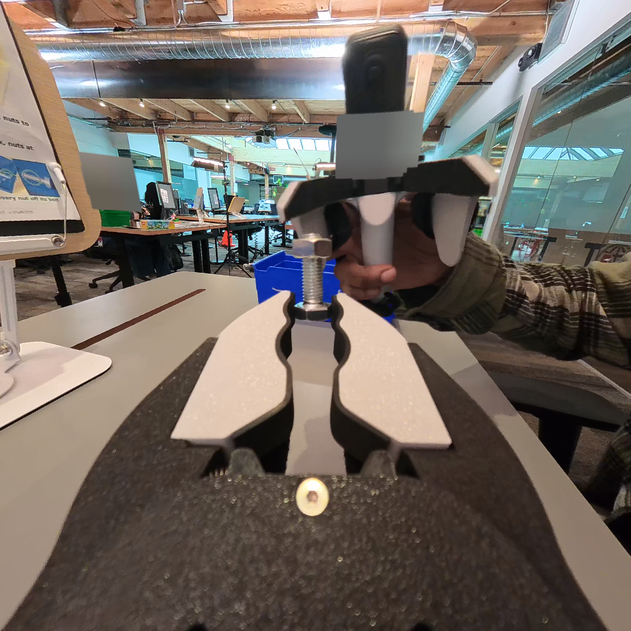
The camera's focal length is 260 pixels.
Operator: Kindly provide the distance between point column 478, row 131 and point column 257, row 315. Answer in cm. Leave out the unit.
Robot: 611.8
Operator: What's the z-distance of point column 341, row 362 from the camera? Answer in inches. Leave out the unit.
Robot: 3.9
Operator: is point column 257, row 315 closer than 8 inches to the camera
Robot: Yes
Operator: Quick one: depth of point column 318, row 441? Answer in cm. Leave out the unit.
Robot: 25.4
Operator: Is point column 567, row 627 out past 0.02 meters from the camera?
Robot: Yes
